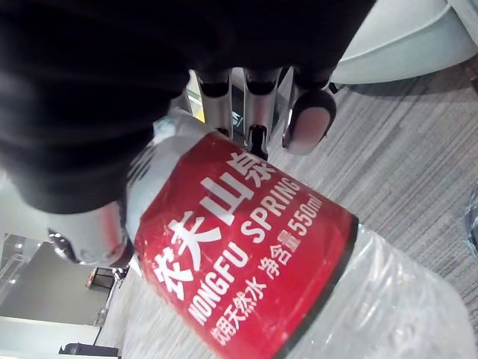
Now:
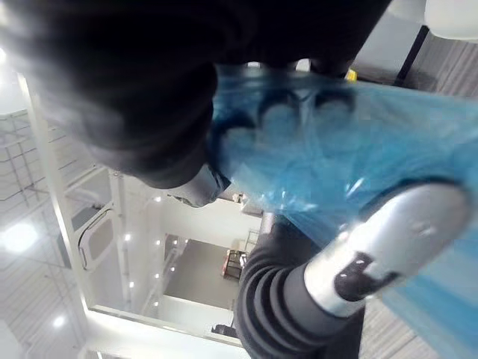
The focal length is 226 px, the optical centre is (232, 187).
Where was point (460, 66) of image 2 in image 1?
hidden
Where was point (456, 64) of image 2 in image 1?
hidden
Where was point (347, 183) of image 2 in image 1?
moved
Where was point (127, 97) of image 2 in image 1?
on the gripper
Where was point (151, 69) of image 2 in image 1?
on the gripper
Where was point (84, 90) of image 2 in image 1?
on the gripper
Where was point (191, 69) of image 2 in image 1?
on the gripper
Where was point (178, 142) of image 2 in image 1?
on the gripper
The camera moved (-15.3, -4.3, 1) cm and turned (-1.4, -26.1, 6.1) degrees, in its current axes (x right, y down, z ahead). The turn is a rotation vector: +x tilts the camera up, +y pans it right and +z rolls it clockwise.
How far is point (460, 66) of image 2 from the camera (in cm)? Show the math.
In image 1: hidden, so can't triangulate
Depth by eye: about 94.6 cm
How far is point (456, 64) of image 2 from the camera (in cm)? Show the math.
In image 1: hidden, so can't triangulate
Depth by eye: about 97.0 cm
